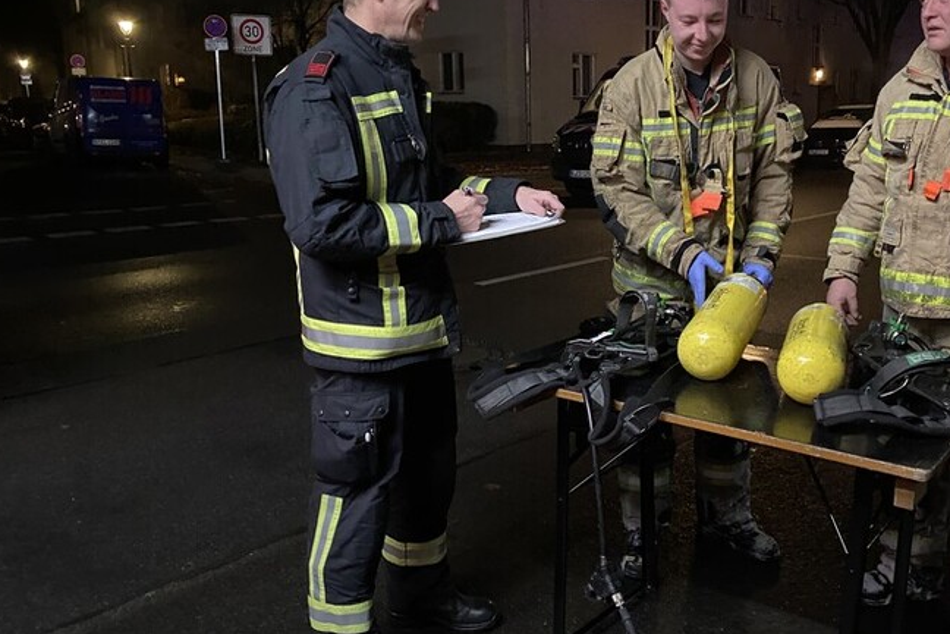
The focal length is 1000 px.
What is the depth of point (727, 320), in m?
2.945
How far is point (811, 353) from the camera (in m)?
2.742
